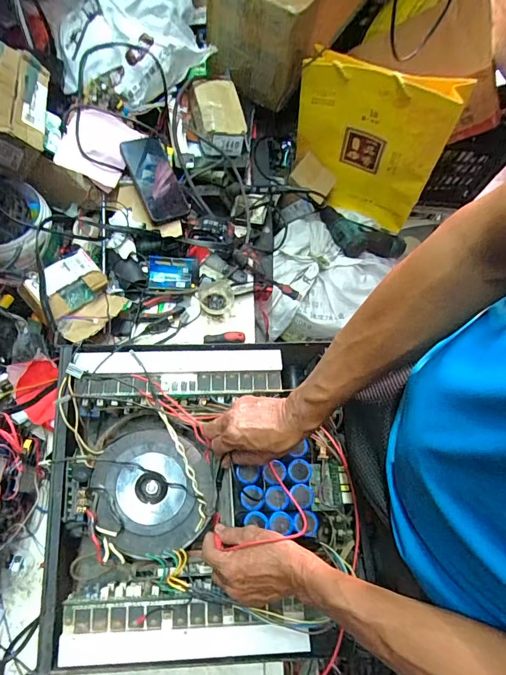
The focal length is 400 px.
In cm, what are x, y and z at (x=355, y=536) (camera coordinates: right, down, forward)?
(14.1, 28.3, 55.6)

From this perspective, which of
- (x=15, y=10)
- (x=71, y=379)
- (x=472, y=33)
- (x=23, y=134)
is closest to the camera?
(x=71, y=379)

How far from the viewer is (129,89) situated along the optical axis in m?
0.77

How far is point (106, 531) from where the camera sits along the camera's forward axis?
1.605 ft

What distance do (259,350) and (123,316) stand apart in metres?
0.28

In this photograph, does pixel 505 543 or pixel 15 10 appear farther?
pixel 15 10

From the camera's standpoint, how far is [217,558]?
1.518 feet

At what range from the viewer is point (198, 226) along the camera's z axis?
0.78 metres

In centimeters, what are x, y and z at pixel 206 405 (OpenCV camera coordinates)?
(-7.3, 10.8, 59.9)

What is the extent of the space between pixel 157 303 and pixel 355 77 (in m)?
0.54

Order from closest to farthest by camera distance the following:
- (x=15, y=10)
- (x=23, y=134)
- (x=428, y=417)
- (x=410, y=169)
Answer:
(x=428, y=417) < (x=23, y=134) < (x=15, y=10) < (x=410, y=169)

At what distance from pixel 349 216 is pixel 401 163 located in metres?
0.19

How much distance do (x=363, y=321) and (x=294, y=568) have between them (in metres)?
0.29

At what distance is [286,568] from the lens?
44.6cm

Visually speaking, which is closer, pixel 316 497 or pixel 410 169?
pixel 316 497

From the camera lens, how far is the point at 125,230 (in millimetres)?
733

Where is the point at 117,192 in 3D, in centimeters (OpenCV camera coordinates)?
(-25.3, -25.7, 75.3)

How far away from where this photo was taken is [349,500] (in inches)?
22.64

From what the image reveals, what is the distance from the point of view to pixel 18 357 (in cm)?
64.1

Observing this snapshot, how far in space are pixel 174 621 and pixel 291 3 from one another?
0.96 metres

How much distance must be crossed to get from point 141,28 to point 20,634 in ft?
3.40

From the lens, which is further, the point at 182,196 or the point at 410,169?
the point at 410,169

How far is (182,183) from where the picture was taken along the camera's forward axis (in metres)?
0.79
